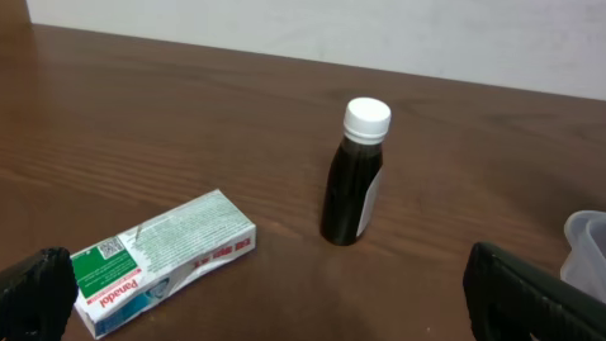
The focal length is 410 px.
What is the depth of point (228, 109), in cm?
48.8
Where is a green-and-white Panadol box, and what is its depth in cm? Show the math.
Location: (137, 266)
Endpoints: (140, 225), (178, 290)
Apparent size = sqrt((178 - 140)**2 + (290 - 225)**2) = 75 px
True size ~ 5.0 cm
Distance from the camera = focal length * true size / apparent size = 410 * 5.0 / 75 = 27.3 cm
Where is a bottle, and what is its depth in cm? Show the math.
Location: (354, 175)
Endpoints: (331, 167), (380, 176)
Apparent size = sqrt((380 - 331)**2 + (176 - 167)**2) = 50 px
True size ~ 3.4 cm
Distance from the camera = focal length * true size / apparent size = 410 * 3.4 / 50 = 27.9 cm
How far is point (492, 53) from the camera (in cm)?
55.0
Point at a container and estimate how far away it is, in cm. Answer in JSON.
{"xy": [605, 279], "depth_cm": 17.9}
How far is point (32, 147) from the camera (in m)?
0.407
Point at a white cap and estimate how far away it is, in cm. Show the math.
Location: (368, 112)
Endpoints: (344, 121), (389, 121)
Apparent size = 389 - 344 = 45 px
True size ~ 2.9 cm
Distance from the camera = focal length * true size / apparent size = 410 * 2.9 / 45 = 26.4 cm
